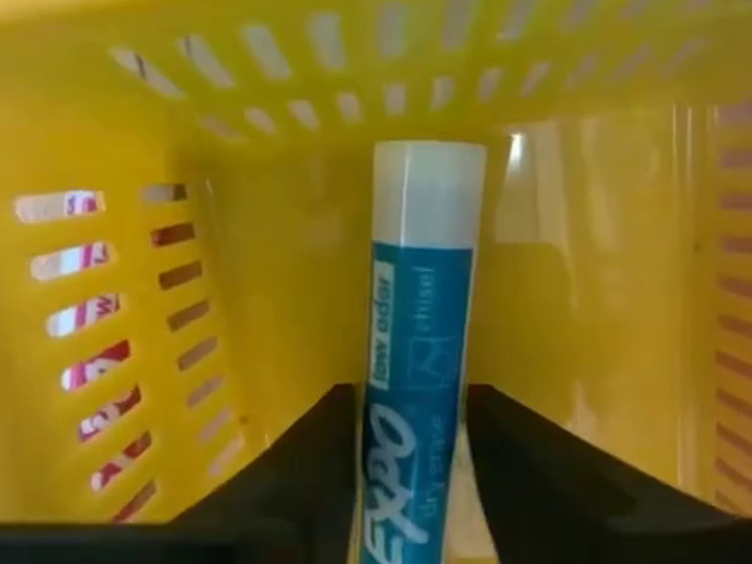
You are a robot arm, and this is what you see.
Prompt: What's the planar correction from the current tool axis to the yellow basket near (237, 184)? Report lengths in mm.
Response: 33 mm left / 41 mm up

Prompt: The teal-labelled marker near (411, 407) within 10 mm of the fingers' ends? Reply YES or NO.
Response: NO

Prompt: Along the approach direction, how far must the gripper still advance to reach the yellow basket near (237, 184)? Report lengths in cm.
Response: 0.9 cm

